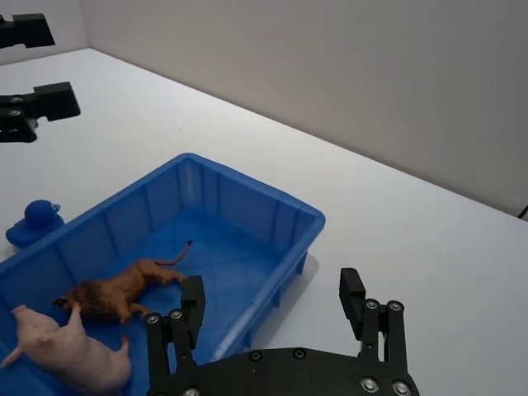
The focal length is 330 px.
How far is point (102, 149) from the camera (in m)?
0.462
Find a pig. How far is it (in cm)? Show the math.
Pixel: (94, 370)
Edges: (17, 328), (130, 365)
Size in the image = √((130 − 17)² + (365 − 328)²) = 119 px
Real size ≈ 7.8 cm
Distance from the camera = focal length × real size ÷ size in the image = 330 × 7.8 ÷ 119 = 21.6 cm
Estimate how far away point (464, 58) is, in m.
0.390
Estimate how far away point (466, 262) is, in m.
0.368
